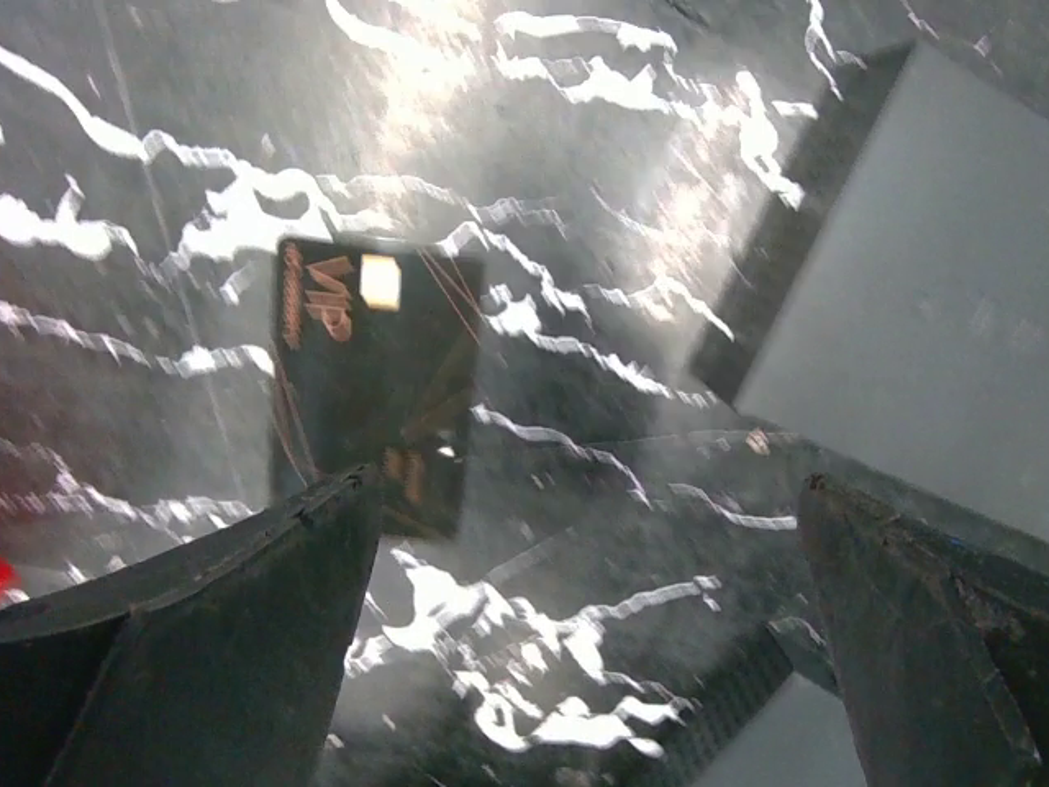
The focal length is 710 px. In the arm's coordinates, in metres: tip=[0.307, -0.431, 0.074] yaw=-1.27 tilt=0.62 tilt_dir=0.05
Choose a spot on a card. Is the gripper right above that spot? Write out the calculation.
Card: pixel (377, 312)
Where the gripper would land: (556, 407)
Offset right in the image: about -0.048 m
Offset up in the image: about 0.028 m
Image right, in the arm's axes = (cos(yaw), sin(yaw)) = (cos(-1.27), sin(-1.27)) = (0.296, -0.955)
Image up, in the arm's axes = (-sin(yaw), cos(yaw)) = (0.955, 0.296)
Move = offset right * image right + offset up * image up = -0.048 * (0.296, -0.955) + 0.028 * (0.955, 0.296) = (0.013, 0.054) m
New position = tip + move = (0.307, -0.431) + (0.013, 0.054) = (0.320, -0.377) m
Length of the move = sqrt(0.013^2 + 0.054^2) = 0.056 m
Lined up (within 0.02 m)? 0.056 >= 0.02, so no
